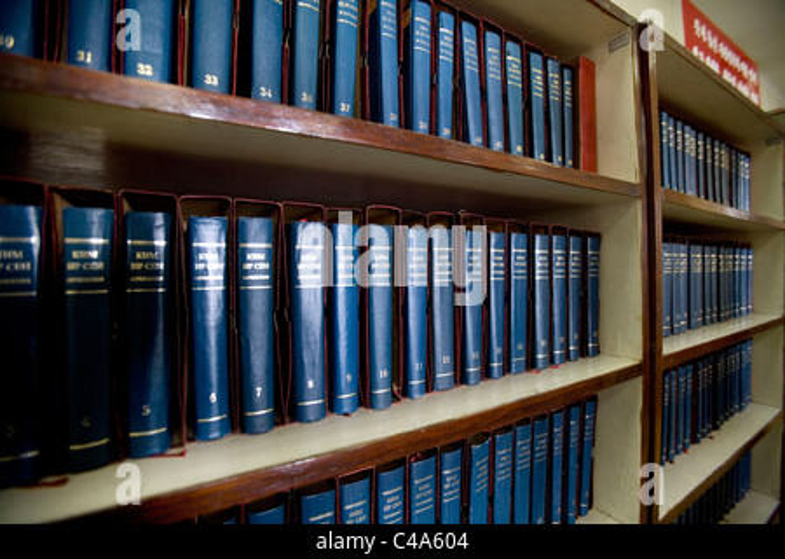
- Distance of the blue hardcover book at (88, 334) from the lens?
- 363 mm
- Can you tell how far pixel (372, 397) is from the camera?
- 498 mm
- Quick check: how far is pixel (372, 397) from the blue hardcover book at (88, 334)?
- 286 mm
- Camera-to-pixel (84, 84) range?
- 317 mm
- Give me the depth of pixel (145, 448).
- 386 mm
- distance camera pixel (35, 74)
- 306 mm
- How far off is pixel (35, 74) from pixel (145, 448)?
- 311 mm
